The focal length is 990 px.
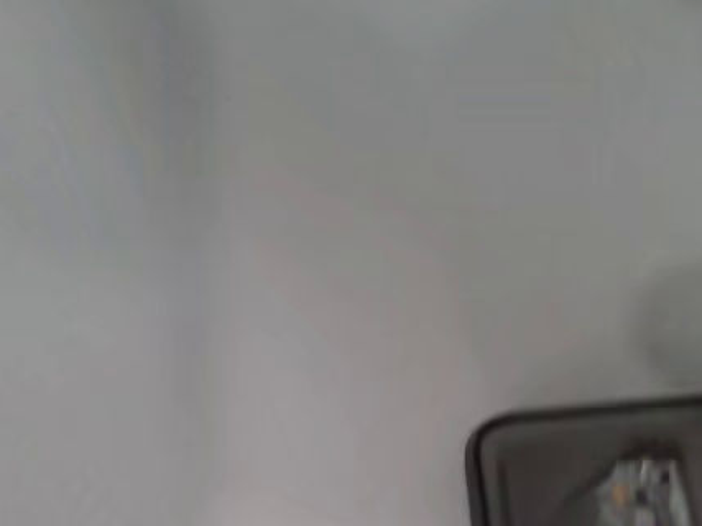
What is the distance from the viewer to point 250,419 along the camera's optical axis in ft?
0.803

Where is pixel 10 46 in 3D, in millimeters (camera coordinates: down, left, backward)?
(-58, 91, -268)

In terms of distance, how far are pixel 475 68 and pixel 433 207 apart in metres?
0.041

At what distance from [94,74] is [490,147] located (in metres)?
0.107

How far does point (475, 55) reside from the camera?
10.49 inches

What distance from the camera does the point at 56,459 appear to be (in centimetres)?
24.4

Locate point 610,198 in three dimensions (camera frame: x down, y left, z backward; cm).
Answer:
(-1.7, -6.7, -25.7)

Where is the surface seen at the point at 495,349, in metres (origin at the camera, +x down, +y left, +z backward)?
(0.021, -0.036, -0.248)

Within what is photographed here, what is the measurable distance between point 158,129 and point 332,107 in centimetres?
4.6

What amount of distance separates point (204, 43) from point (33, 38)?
0.150 ft

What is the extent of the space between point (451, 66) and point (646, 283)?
7.7cm

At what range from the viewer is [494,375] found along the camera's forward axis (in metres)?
0.246

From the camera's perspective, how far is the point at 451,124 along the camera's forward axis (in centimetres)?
26.2

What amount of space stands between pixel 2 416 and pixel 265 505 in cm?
6.8

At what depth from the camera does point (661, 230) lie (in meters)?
0.255

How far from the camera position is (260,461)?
24.2cm

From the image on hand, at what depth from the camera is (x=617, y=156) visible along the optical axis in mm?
259

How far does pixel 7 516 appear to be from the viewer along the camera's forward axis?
24.1cm
